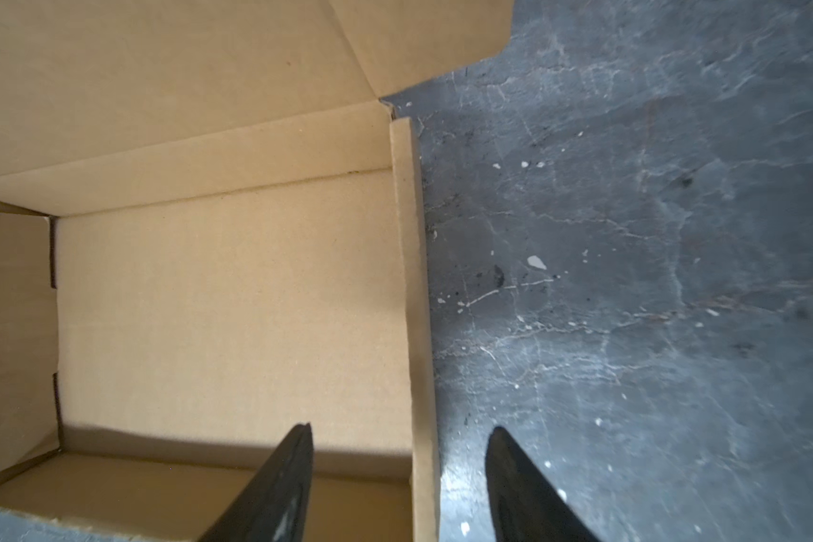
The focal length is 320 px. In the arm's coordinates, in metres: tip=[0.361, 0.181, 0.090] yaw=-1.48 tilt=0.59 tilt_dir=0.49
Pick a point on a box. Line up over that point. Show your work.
Box: pixel (195, 303)
Where the gripper would land: (405, 423)
Gap right in the picture ≈ -0.152 m
Gap up in the picture ≈ 0.031 m
Picture right, in the arm's axes = (cos(yaw), sin(yaw)) = (cos(-1.48), sin(-1.48)) = (0.091, -0.996)
Picture up, in the arm's axes = (-sin(yaw), cos(yaw)) = (0.996, 0.091)
Move = gap right × picture right + gap up × picture up = -0.152 × (0.091, -0.996) + 0.031 × (0.996, 0.091) = (0.017, 0.154) m
Goal = tip + move = (0.361, 0.181) + (0.017, 0.154) = (0.378, 0.335) m
Length of the move = √(0.017² + 0.154²) = 0.155 m
Lined up before the move (within 0.02 m)? 0.155 ≥ 0.02, so no
